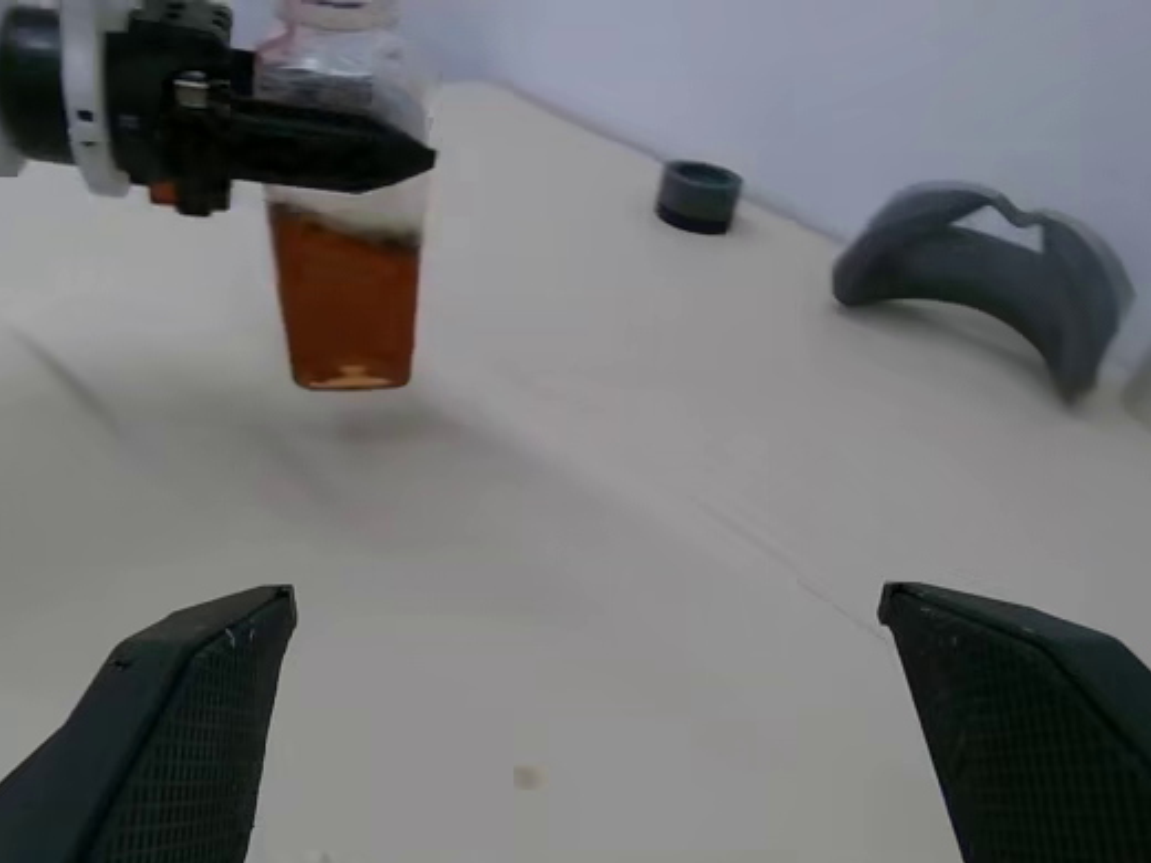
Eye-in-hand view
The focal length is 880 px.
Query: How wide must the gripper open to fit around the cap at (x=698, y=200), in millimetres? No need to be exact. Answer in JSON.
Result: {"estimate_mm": 61}
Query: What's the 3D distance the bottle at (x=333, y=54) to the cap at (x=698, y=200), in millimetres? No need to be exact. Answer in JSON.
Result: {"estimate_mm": 433}
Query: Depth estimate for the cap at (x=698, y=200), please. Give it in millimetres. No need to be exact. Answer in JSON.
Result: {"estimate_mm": 666}
